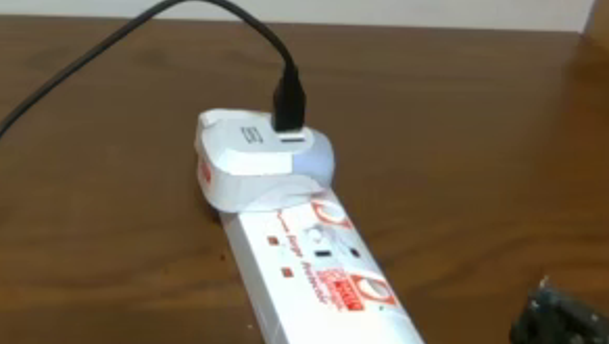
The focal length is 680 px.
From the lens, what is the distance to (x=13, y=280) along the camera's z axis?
31.5 centimetres

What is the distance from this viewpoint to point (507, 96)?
59.5cm

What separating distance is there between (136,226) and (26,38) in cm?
25.1

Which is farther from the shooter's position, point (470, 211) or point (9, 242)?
point (470, 211)

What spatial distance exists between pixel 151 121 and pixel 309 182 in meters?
0.151

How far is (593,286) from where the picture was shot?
16.18 inches

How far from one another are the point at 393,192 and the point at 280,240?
124 mm

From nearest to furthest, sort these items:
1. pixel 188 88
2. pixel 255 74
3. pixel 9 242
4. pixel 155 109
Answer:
pixel 9 242 < pixel 155 109 < pixel 188 88 < pixel 255 74

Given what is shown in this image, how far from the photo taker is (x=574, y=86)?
0.641 metres

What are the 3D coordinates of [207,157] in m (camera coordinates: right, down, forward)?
(-0.051, -0.007, 0.350)

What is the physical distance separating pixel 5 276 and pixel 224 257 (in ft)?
0.373

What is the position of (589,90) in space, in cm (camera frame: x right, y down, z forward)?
(23.7, -7.2, 63.8)

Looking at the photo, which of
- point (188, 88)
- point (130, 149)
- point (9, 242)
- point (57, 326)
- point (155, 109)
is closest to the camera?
point (57, 326)

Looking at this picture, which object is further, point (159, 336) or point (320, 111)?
point (320, 111)

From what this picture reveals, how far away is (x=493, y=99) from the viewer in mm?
586

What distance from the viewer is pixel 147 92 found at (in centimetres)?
49.1

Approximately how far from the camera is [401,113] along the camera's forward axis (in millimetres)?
536

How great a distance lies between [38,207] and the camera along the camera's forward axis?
0.363 metres

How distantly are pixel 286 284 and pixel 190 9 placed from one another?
0.367 m

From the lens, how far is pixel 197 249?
0.363 meters

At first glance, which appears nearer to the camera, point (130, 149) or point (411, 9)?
point (130, 149)

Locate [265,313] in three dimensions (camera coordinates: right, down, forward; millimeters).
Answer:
(-19, 65, 321)

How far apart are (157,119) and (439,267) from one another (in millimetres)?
204
